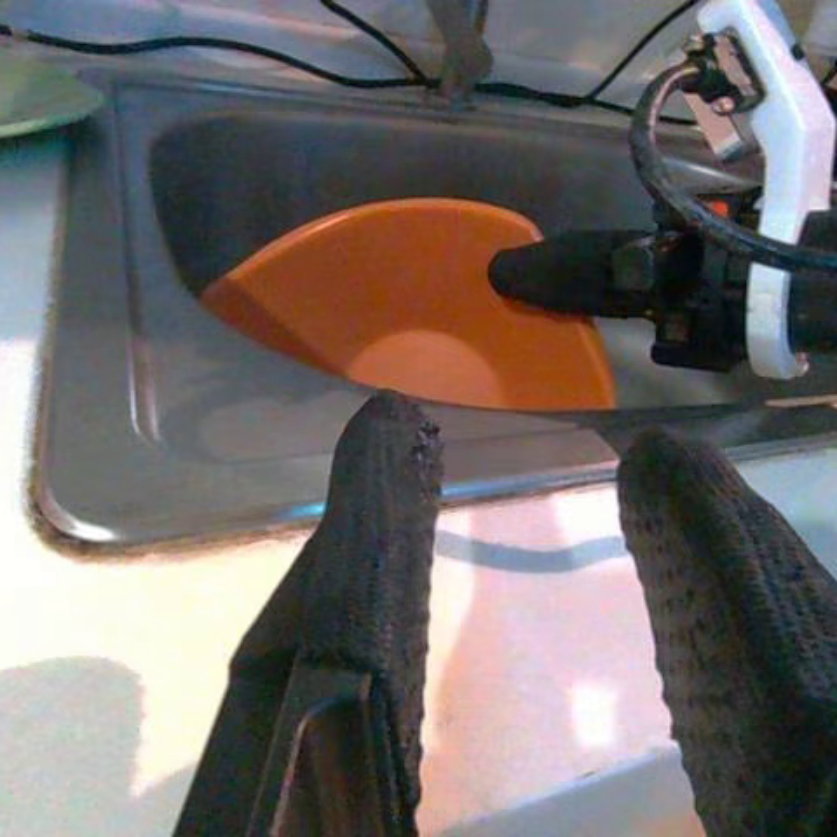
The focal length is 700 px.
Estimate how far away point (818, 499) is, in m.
0.20
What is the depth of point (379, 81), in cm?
52.0
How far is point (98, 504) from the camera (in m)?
0.14
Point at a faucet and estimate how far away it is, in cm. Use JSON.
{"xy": [469, 65], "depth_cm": 48.9}
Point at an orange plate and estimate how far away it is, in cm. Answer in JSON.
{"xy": [377, 295], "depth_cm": 30.0}
